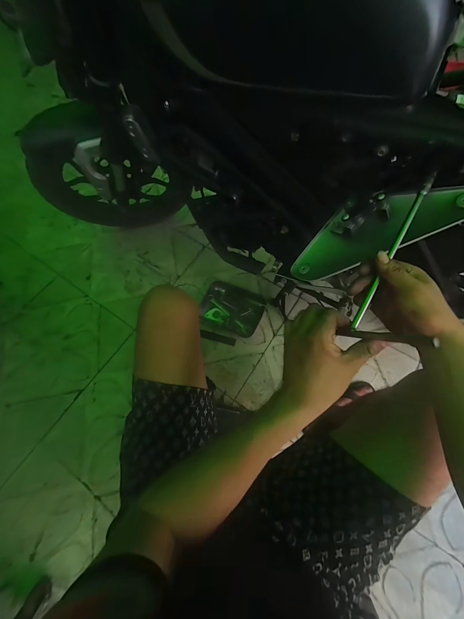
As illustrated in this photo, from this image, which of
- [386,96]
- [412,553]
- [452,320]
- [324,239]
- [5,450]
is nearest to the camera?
[452,320]

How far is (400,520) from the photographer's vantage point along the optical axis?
14.61 inches

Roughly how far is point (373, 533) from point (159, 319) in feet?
1.561

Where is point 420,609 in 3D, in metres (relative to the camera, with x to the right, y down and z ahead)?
(0.524, 0.832, 0.702)

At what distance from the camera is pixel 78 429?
93.4cm

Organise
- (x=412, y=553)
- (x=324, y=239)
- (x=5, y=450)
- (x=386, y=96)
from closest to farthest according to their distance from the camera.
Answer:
(x=386, y=96), (x=324, y=239), (x=412, y=553), (x=5, y=450)

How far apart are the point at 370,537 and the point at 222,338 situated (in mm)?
734

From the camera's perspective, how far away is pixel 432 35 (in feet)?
0.986

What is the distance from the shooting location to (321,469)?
1.465 ft

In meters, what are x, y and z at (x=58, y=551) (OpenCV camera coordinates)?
(-0.542, 0.752, 0.786)

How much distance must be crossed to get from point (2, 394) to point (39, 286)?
0.529m

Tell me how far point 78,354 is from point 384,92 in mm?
1182

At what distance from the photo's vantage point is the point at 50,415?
0.928 m

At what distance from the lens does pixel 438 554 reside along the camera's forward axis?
0.738 meters

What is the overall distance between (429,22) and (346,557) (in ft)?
2.353

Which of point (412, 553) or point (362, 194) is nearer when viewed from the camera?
point (362, 194)

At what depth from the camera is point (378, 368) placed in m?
0.963

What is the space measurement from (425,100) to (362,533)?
2.062 feet

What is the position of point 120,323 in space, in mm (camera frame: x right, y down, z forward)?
(-497, 64, 1118)

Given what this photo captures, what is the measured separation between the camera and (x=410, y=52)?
31.8 cm

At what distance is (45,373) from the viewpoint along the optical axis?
3.312 feet

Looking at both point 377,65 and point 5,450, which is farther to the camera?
point 5,450

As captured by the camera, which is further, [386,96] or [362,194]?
[362,194]
